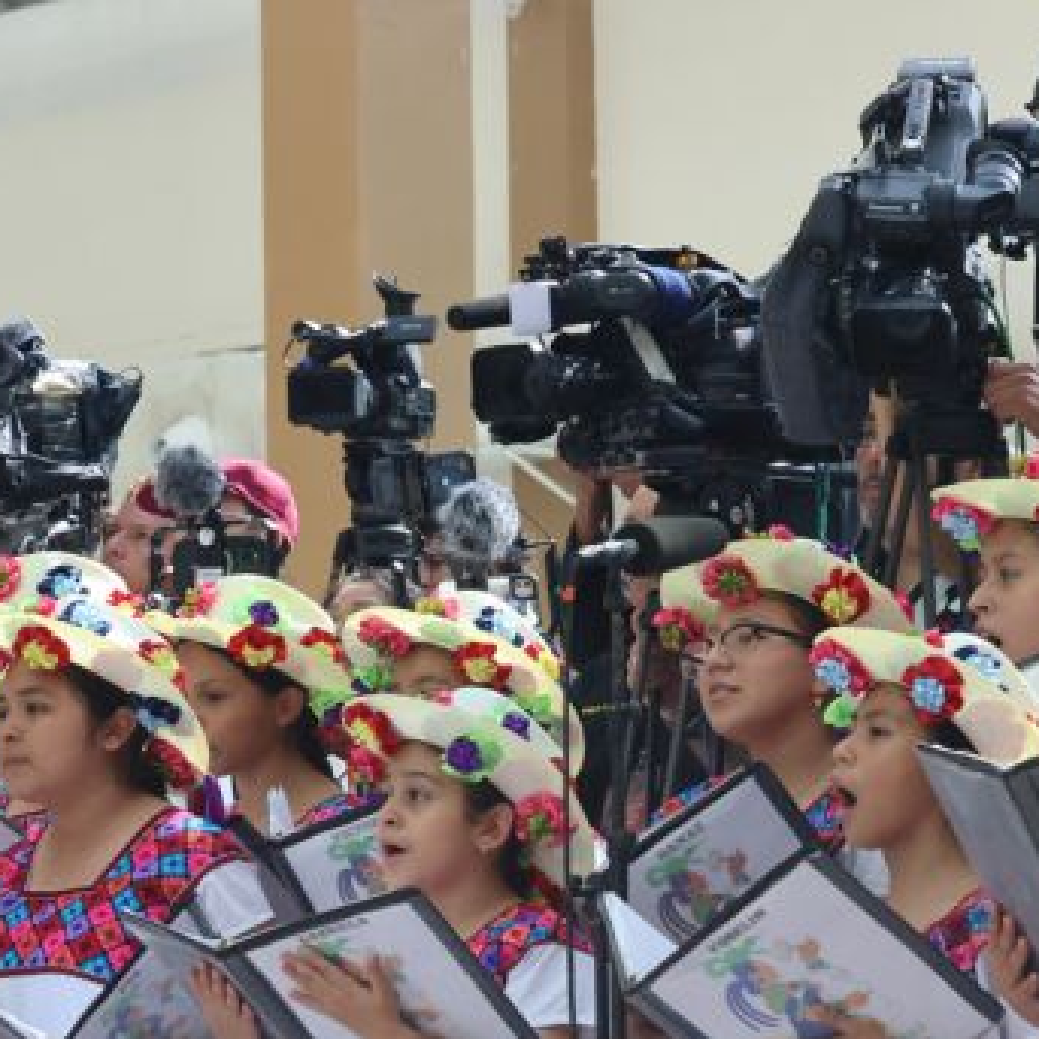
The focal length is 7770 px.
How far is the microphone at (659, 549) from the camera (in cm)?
795.7
